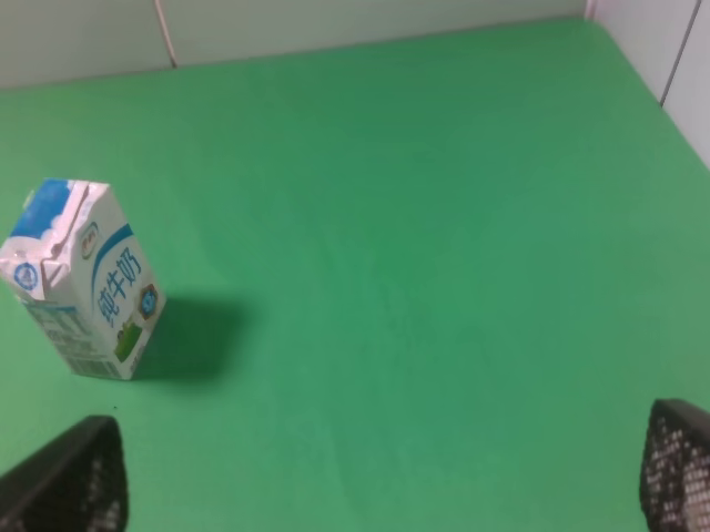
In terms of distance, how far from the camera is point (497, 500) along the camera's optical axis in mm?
362

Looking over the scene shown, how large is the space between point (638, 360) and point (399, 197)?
0.205 m

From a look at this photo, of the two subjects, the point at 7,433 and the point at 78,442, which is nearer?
the point at 78,442

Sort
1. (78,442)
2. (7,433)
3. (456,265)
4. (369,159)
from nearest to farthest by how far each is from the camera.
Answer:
(78,442) → (7,433) → (456,265) → (369,159)

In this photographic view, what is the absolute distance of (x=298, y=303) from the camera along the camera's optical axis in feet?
1.495

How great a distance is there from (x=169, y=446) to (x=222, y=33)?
393 mm

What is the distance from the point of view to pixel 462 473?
0.373 metres

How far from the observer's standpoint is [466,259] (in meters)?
0.475

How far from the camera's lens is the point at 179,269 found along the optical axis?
0.479 metres

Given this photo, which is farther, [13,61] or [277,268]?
[13,61]

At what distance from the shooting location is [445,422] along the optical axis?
0.393m

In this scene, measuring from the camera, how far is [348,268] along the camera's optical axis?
0.474m

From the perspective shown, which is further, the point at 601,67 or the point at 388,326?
the point at 601,67

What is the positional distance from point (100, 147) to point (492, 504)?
421 mm

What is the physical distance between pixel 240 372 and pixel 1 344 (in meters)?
0.160

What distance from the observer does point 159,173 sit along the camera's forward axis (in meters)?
0.548

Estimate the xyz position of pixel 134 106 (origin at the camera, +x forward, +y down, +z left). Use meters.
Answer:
(0.606, -0.142, 0.198)

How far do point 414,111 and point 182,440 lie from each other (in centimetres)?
34.2

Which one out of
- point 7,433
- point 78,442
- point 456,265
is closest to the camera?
point 78,442

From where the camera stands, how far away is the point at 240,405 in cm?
40.6

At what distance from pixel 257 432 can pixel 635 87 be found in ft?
1.448

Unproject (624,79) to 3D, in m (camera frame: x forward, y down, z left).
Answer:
(0.604, -0.166, -0.236)

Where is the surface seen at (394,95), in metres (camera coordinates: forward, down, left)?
(0.604, -0.153, -0.033)
